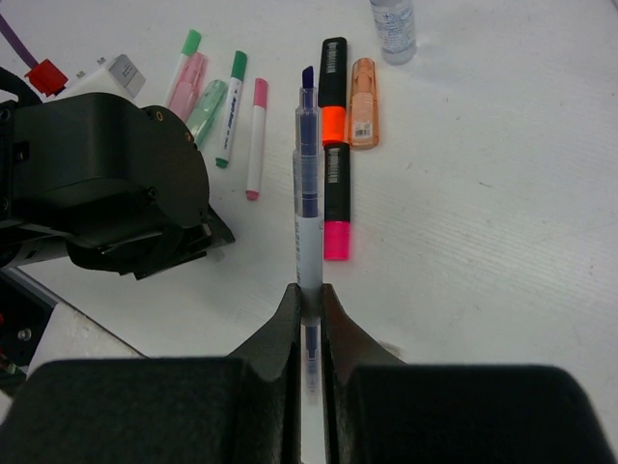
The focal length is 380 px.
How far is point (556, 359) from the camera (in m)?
0.275
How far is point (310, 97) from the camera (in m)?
0.111
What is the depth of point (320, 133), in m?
0.117
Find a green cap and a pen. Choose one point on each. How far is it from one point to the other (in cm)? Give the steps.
Green cap: pixel (238, 67), depth ≈ 38.9 cm
Pen: pixel (233, 101), depth ≈ 38.4 cm
Difference across the image ≈ 3.8 cm
Depth difference = 38.9 − 38.4 = 0.5 cm
Straight-line distance = √(difference across the image² + depth difference²) = √(3.8² + 0.5²) = 3.8 cm
